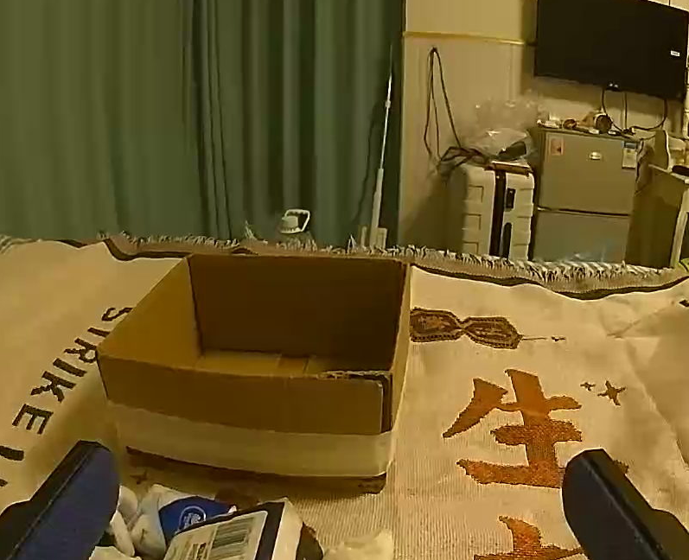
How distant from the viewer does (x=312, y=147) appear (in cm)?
228.7

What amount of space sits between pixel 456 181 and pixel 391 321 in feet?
5.24

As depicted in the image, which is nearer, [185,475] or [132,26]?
[185,475]

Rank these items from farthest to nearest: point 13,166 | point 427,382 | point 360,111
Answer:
point 360,111 → point 13,166 → point 427,382

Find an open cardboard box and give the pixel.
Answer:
(258, 371)

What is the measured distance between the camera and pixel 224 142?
2.31m

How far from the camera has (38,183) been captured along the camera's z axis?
4.106 feet

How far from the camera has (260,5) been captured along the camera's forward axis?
210.5 centimetres

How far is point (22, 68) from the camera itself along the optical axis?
43.58 inches

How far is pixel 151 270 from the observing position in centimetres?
71.3

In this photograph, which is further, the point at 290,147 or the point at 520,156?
the point at 290,147

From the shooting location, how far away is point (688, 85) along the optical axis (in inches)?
73.53

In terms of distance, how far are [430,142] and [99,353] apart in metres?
2.03

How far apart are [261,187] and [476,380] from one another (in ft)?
6.66

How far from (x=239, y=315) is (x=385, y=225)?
1860 millimetres

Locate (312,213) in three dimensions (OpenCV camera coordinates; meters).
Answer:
(-0.144, -0.298, 2.393)

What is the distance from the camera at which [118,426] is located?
0.37m

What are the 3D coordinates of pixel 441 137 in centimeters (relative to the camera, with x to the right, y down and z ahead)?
(41.0, -60.3, 218.5)
